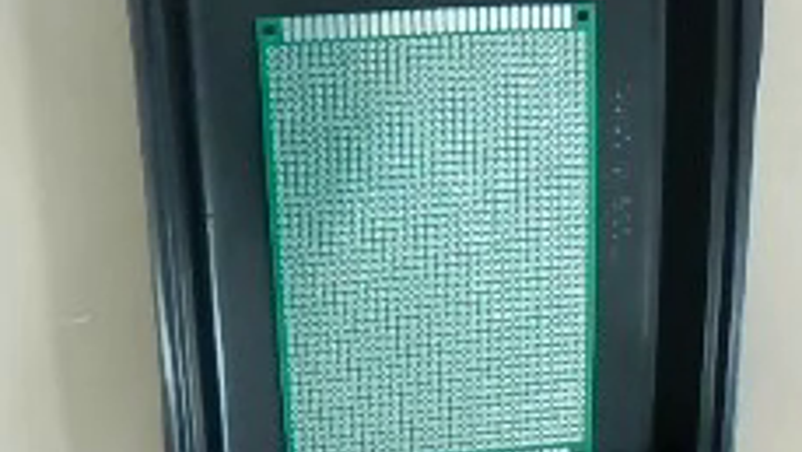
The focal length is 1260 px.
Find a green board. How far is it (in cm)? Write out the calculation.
Position in the image: (425, 131)
Endpoints: (273, 255), (594, 236)
Span in pixels = √((594 − 273)² + (255 − 236)²) = 322 px
True span ≈ 7.9 cm
Depth = focal length × true span / span in pixels = 1260 × 7.9 / 322 = 30.9 cm
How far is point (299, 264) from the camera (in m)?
0.300
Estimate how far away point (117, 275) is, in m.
0.302
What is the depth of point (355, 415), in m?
0.316
